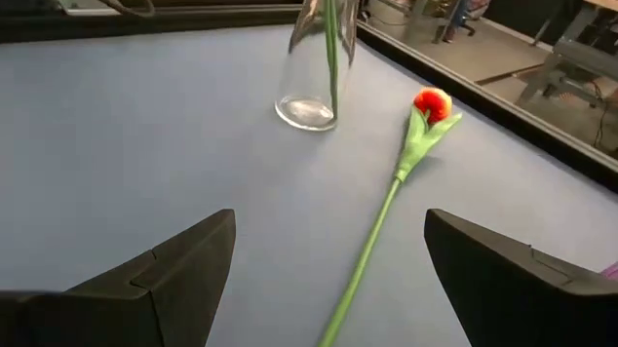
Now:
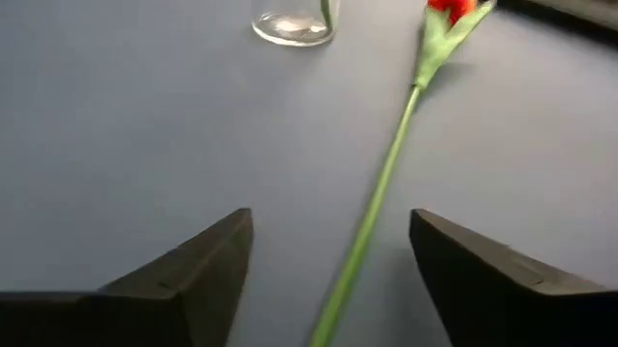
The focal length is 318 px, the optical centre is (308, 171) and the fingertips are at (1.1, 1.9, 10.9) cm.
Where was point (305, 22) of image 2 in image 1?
[316, 109]
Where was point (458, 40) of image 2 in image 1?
[433, 142]
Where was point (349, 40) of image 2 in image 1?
[348, 127]
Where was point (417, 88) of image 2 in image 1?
[398, 180]
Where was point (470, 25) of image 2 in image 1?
[443, 131]
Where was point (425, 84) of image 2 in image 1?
[404, 177]
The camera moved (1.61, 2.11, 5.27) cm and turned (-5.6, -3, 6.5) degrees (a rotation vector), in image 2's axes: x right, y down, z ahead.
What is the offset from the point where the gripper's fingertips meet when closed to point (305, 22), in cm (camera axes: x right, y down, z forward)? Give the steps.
Same point in image 1: (316, 109)
Lens distortion: small
Without the rotation = (316, 109) rotated by (5.6, 3, -6.5) degrees = (324, 74)
Shift in y = 74 - 22 = 52 px
Pixels from centre = 74 - 171 = -97 px
Depth = (focal length * move down - pixels from centre * move ahead) / shift = (318 * 2.11 - (-97) * 5.27) / 52 = (670.98 - (-511.19)) / 52 = 1182.17 / 52 = 22.7 cm
Right of the camera = (x - centre x) * depth / focal length = (305 - 308) * 22.7 / 318 = -0.2 cm
Down from the camera = (y - centre y) * depth / focal length = (22 - 171) * 22.7 / 318 = -10.6 cm
Offset = (right, down, depth) - fingertips = (-0.2, -10.6, 22.7) - (1.1, 1.9, 10.9) = (-1.3, -12.5, 11.8) cm
Is that point where the fingertips would close? no
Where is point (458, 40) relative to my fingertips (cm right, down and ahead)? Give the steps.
Same point in image 1: (433, 142)
Lens distortion: small
Without the rotation = (433, 142) rotated by (5.6, 3, -6.5) degrees = (449, 94)
Shift in y = 94 - 40 = 54 px
Pixels from centre = 94 - 171 = -77 px
Depth = (focal length * move down - pixels from centre * move ahead) / shift = (318 * 2.11 - (-77) * 5.27) / 54 = (670.98 - (-405.79)) / 54 = 1076.77 / 54 = 19.9 cm
Right of the camera ≈ 9.6 cm
Down from the camera ≈ -8.3 cm
Offset = (right, down, depth) - fingertips = (9.6, -8.3, 19.9) - (1.1, 1.9, 10.9) = (8.5, -10.2, 9.0) cm
Is that point where the fingertips would close? no
